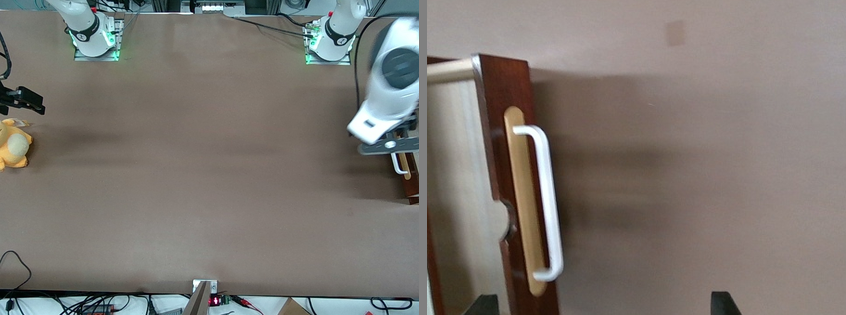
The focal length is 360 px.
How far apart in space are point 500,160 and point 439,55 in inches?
12.98

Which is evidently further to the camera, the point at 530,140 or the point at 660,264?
the point at 660,264

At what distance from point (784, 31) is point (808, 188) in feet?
0.587

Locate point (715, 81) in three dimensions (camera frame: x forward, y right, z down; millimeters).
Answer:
(432, 94, -90)

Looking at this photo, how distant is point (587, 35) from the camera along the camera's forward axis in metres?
0.475

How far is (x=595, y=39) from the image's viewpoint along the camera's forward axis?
1.549 ft

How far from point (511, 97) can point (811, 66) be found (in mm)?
320

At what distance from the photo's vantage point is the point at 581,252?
1.786ft

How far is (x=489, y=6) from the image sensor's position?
1.693 feet

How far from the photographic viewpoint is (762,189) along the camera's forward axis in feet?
1.435

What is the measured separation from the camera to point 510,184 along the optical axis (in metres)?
0.347

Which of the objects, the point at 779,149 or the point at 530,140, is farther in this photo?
the point at 779,149

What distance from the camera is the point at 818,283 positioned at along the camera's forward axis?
17.17 inches

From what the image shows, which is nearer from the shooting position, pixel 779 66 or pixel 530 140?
pixel 530 140

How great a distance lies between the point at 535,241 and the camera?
37.3 cm

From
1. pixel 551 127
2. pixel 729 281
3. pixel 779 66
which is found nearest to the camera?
pixel 779 66

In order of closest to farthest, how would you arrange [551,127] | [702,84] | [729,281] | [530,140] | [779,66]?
[530,140], [779,66], [702,84], [729,281], [551,127]

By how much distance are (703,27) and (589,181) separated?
25.4 cm

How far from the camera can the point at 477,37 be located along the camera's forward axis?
53.3 centimetres

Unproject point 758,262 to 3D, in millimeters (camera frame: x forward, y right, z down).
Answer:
(456, 155, 133)

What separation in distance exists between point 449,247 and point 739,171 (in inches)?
13.90

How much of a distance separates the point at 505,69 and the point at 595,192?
224 millimetres

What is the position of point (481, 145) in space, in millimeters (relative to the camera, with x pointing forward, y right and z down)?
(397, -173, -13)
